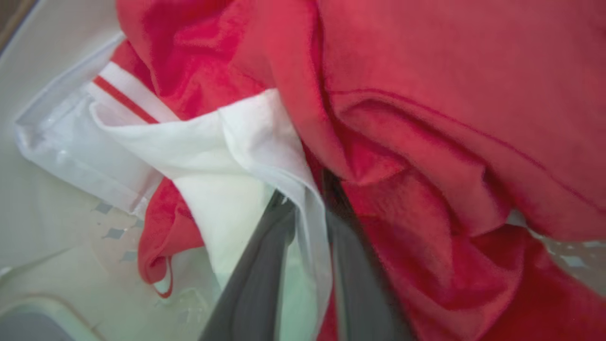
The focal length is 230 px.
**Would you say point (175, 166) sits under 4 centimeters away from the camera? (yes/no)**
No.

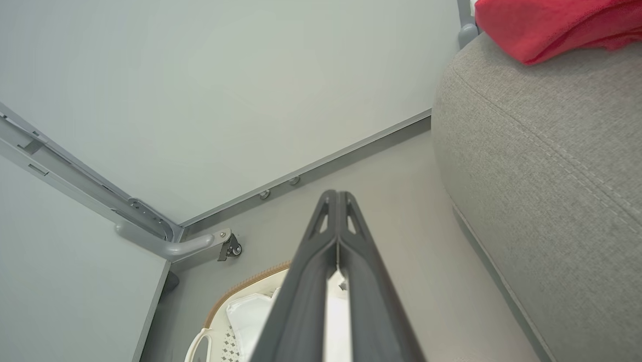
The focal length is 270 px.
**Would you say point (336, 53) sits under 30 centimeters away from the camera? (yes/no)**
No.

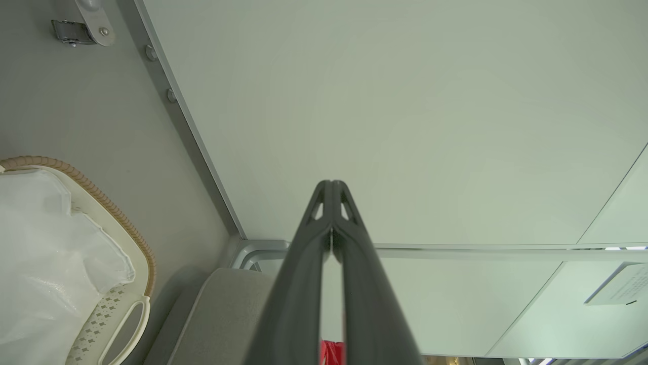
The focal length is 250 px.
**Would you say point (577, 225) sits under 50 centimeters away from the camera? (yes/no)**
No.

